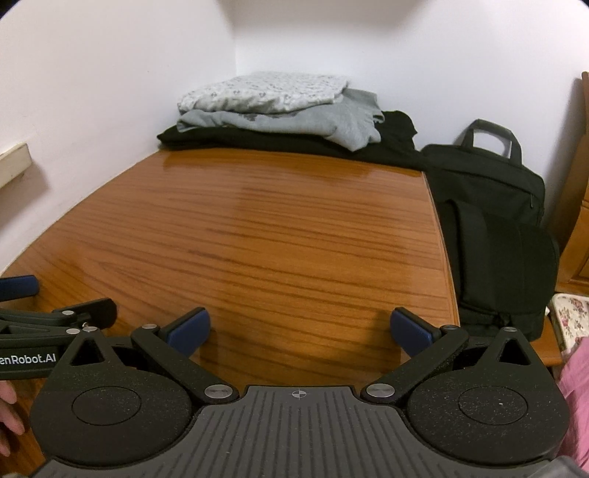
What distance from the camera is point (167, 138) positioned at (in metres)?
0.385

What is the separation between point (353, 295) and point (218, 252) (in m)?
0.102

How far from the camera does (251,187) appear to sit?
10.94 inches

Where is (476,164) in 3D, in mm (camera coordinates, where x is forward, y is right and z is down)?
(485, 385, -174)

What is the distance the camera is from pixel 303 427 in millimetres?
48

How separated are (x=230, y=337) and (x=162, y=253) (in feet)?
0.324

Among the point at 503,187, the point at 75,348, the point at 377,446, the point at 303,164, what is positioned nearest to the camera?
the point at 377,446

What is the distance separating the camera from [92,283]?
0.556 ft

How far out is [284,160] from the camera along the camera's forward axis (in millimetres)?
334

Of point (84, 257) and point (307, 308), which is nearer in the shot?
point (307, 308)

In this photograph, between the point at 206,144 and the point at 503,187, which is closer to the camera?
the point at 206,144

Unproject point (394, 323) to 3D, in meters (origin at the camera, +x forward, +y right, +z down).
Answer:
(0.130, 0.049, 0.039)

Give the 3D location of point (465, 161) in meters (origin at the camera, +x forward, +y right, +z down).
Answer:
(0.492, 0.358, -0.179)

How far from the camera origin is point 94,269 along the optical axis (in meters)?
0.182

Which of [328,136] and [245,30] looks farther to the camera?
[245,30]

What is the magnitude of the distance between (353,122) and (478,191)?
13.39 inches

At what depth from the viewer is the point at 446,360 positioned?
70mm

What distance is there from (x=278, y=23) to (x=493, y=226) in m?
0.629

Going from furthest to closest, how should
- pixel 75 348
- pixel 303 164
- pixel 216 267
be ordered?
pixel 303 164 > pixel 216 267 > pixel 75 348

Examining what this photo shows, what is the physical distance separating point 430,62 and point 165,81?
536 mm

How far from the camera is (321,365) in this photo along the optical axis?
0.132 m

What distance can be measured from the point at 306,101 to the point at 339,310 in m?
0.334

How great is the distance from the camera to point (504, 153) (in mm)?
496
